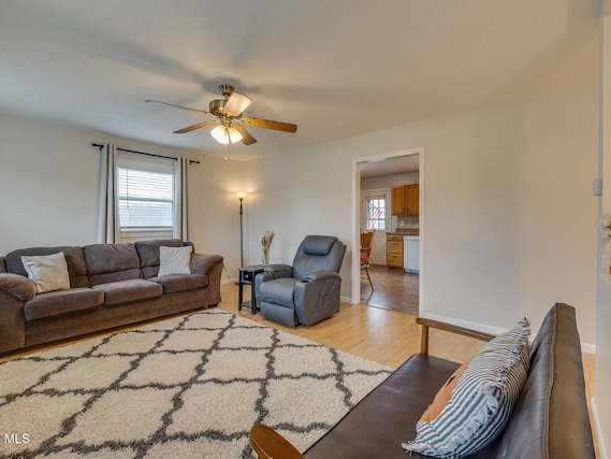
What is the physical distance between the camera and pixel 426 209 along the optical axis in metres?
3.46

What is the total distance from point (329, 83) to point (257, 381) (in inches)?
97.0

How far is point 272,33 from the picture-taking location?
1892 millimetres

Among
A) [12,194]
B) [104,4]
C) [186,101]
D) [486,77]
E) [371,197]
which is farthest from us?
[371,197]

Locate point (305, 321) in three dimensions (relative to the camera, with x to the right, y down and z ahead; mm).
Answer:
(5, 987, 3159)

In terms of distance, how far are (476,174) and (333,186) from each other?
1906 mm

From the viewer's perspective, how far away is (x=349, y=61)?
2203 mm

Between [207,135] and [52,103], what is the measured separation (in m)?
1.60

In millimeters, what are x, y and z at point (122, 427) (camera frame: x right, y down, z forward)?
(-1024, 1112, 1703)

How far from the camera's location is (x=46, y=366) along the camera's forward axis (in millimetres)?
2435

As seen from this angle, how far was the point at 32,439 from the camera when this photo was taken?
164 cm

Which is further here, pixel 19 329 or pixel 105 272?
pixel 105 272

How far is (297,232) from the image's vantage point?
4.89 meters

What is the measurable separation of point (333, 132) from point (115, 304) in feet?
10.7

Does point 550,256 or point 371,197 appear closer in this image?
point 550,256

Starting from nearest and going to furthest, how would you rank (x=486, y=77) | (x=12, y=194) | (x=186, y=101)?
(x=486, y=77) → (x=186, y=101) → (x=12, y=194)

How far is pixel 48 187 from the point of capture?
376 cm

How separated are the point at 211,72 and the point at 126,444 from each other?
8.24ft

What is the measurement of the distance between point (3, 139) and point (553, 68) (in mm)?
5482

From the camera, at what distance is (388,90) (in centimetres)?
268

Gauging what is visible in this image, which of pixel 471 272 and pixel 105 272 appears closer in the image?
pixel 471 272

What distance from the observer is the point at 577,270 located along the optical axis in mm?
2544

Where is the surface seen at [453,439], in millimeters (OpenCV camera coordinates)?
(425, 599, 828)
